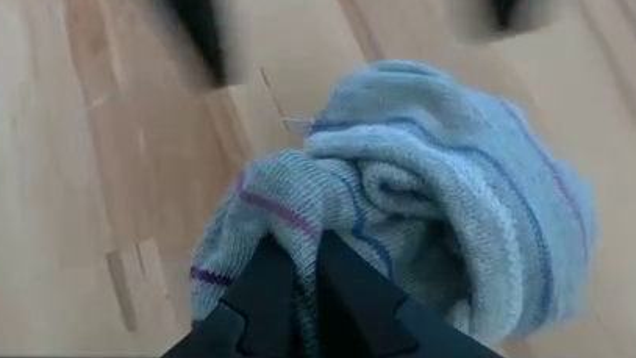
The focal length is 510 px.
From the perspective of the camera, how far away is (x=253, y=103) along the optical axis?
0.178 m

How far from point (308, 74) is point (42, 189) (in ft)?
0.341

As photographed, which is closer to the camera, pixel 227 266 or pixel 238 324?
pixel 238 324

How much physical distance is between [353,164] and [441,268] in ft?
0.098

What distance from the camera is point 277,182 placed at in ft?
0.341

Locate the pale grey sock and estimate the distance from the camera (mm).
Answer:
(410, 222), 115 mm

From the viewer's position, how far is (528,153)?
124mm

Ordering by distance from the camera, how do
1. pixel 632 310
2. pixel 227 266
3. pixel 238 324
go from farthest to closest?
pixel 632 310
pixel 227 266
pixel 238 324

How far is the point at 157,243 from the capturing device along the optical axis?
6.43 inches

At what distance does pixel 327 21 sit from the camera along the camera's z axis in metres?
0.188

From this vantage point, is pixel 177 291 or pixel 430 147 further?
pixel 177 291

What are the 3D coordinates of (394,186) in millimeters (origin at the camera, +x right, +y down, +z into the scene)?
(16, 2, 113)

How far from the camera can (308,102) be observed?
0.582 feet

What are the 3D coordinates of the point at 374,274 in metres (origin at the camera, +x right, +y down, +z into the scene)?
(0.009, 0.015, 0.084)

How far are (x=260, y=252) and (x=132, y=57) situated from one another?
12.7cm

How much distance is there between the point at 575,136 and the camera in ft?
0.555

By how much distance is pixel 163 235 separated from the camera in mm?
164

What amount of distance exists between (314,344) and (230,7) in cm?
14.3
